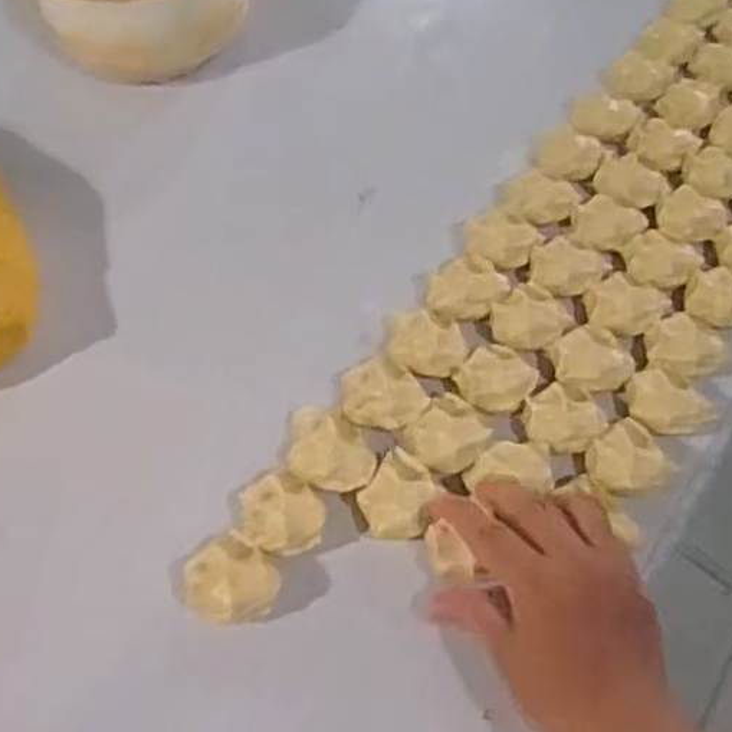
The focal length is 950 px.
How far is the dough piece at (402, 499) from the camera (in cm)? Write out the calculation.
Edge pixels: (423, 466), (372, 537)
True span ≈ 5.3 cm
Apparent span = √((423 - 372)² + (537 - 466)²) = 87 px
Depth = focal length · true span / apparent span = 950 · 5.3 / 87 = 57.9 cm
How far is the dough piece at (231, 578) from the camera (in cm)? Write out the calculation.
Edge pixels: (180, 578), (282, 578)
True span ≈ 5.8 cm
Apparent span = 282 - 180 = 102 px
Depth = focal length · true span / apparent span = 950 · 5.8 / 102 = 54.0 cm
